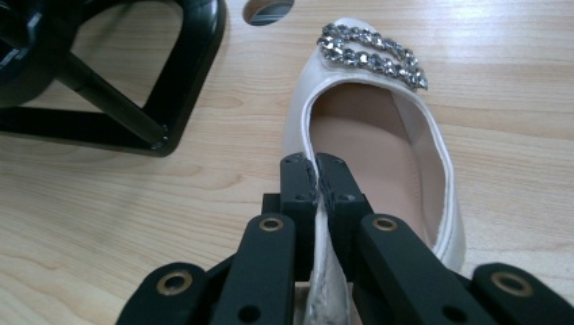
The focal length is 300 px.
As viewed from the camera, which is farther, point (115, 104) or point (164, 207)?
point (164, 207)

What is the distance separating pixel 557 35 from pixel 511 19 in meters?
0.03

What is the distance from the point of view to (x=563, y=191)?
144mm

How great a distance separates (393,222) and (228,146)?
0.16 m

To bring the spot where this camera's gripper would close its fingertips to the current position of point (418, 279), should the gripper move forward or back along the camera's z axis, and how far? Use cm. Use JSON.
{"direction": "back", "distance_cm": 5.8}

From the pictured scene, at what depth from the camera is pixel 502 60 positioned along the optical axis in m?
0.18

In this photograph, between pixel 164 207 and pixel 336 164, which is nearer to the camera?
pixel 336 164

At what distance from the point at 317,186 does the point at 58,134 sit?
269 mm

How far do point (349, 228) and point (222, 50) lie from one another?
0.737 feet

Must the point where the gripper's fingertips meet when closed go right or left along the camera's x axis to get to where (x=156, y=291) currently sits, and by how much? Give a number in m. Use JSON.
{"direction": "left", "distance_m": 0.032}

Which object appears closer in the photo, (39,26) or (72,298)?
(39,26)

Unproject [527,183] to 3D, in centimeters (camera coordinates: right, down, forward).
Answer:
(12.3, 1.1, 15.0)

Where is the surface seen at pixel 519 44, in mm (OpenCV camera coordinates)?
(145, -74, 182)

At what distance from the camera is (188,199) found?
203 mm

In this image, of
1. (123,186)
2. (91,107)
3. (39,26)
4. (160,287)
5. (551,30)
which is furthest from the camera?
(91,107)

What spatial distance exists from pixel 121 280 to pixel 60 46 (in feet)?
0.47

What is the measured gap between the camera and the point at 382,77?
0.491 ft

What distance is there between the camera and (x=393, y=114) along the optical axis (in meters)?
0.17

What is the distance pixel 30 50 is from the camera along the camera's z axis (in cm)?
13.7

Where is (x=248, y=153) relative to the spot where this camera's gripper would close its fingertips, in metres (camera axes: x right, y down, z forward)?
(-0.035, -0.012, 0.093)

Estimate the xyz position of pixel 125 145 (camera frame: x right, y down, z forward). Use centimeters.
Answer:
(-12.6, -1.3, 22.9)

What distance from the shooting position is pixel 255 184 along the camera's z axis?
194mm

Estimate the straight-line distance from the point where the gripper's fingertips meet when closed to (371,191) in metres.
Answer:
0.07

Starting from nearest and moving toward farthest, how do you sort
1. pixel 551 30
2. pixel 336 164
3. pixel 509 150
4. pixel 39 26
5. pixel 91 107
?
1. pixel 336 164
2. pixel 39 26
3. pixel 509 150
4. pixel 551 30
5. pixel 91 107

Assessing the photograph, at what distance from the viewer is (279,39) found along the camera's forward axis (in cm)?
24.4

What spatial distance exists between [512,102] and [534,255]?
0.09 meters

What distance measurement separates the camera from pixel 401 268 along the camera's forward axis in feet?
0.19
